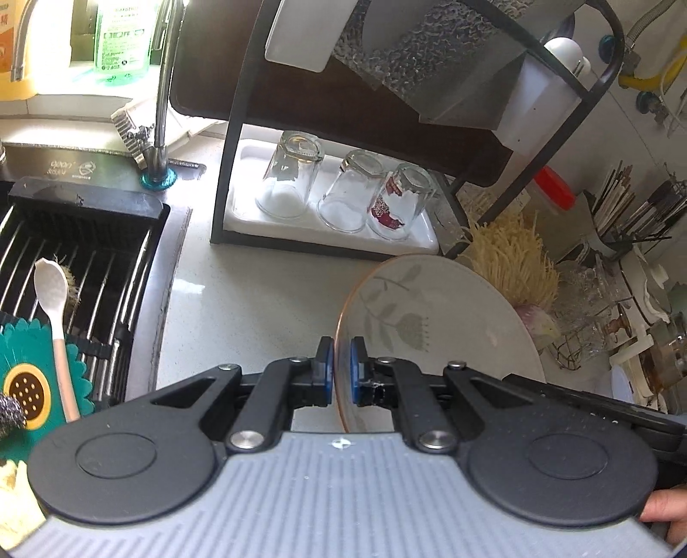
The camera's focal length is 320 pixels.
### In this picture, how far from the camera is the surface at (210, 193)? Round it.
From the lens, the surface at (210, 193) is about 0.34m away.

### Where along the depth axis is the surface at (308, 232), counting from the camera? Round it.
In this image, the depth of the surface at (308, 232) is roughly 0.33m.

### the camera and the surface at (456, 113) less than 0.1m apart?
no

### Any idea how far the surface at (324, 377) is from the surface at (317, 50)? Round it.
Measured point to point, the surface at (324, 377) and the surface at (317, 50) are 0.19m apart.

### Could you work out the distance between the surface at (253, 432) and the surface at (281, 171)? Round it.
The 3D distance between the surface at (253, 432) and the surface at (281, 171) comes to 0.29m.

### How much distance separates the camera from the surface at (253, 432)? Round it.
From the lens, the surface at (253, 432) is about 0.06m away.

